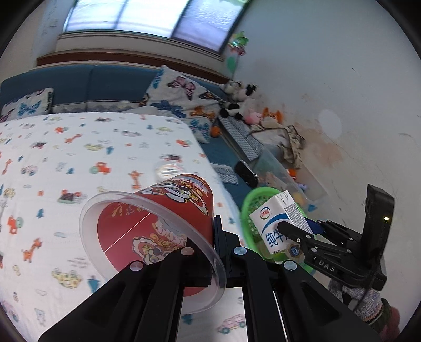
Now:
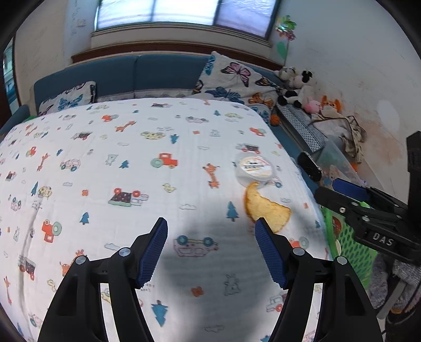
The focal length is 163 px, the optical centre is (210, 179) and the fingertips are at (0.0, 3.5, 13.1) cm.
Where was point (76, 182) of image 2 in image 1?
[33, 185]
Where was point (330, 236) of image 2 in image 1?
[245, 229]
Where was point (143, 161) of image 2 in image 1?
[84, 168]
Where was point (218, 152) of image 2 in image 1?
[144, 162]
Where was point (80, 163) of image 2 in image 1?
[37, 169]
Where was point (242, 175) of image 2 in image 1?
[159, 179]
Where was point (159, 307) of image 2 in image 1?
[94, 282]
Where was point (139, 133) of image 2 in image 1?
[83, 145]
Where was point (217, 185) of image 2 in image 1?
[138, 187]
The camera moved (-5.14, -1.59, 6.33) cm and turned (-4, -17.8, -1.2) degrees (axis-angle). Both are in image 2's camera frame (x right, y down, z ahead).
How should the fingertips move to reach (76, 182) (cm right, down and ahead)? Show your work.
Match in image 1: (33, 185)
Lens distortion: too large to triangulate
Depth by eye ~ 19.8 cm
Right of the camera ~ -21.9 cm
Down from the camera ~ 0.6 cm
From the fingertips = (right, down, depth) - fingertips = (-21.9, 0.6, 19.8) - (0.0, 3.5, 13.1) = (-21.9, -2.9, 6.7) cm
If I closed now, would that point be between the fingertips? no
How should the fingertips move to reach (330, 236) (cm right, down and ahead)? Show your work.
Match in image 1: (245, 229)
Lens distortion: too large to triangulate
Depth by eye ~ 21.4 cm
Right of the camera ~ 21.1 cm
Down from the camera ~ 10.0 cm
From the fingertips = (right, down, depth) - fingertips = (21.1, 10.0, 21.4) - (0.0, 3.5, 13.1) = (21.1, 6.5, 8.3) cm
If I closed now, would that point be between the fingertips? no
